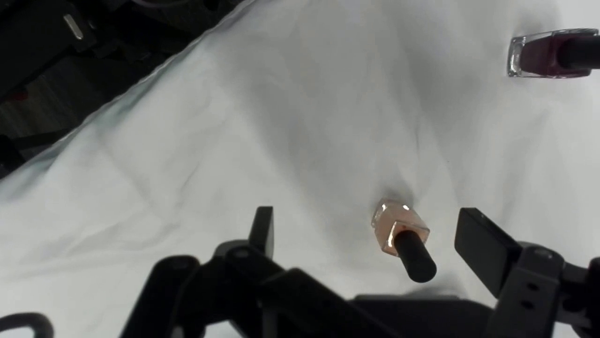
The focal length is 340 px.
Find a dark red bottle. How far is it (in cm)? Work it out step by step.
Location: (543, 56)
Edge pixels: (553, 31), (553, 78)
Size in pixels = 78 - 31 = 47 px
Real size ≈ 2.8 cm
Distance from the camera = focal length × real size / size in pixels = 340 × 2.8 / 47 = 20.3 cm
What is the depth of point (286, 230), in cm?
28.7
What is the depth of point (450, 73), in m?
0.246
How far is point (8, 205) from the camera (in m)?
0.280
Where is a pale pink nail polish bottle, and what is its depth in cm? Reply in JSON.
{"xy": [401, 225], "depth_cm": 24.3}
